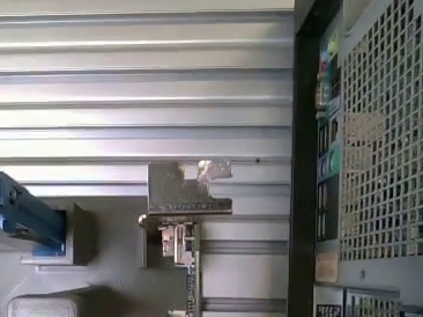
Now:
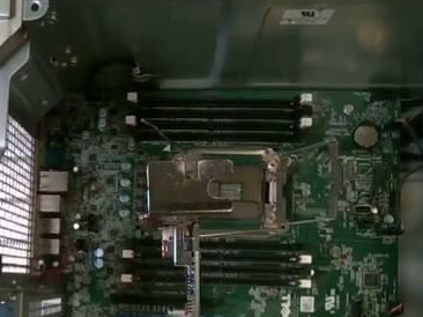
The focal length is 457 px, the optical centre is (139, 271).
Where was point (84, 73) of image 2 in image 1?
out of view
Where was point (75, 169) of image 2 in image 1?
hidden
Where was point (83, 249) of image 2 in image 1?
hidden
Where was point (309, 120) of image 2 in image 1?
out of view
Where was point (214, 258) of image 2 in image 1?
out of view
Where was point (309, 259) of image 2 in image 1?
out of view
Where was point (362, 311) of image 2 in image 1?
out of view
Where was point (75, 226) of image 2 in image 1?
hidden
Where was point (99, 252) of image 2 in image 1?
hidden
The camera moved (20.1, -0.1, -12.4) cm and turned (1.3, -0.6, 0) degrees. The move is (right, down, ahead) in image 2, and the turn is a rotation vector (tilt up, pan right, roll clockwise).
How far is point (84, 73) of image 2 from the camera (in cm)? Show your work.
In image 1: out of view, so can't triangulate
Estimated depth ~ 37.7 cm
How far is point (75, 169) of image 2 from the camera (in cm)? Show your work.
In image 1: hidden, so can't triangulate
Estimated depth ~ 39.9 cm
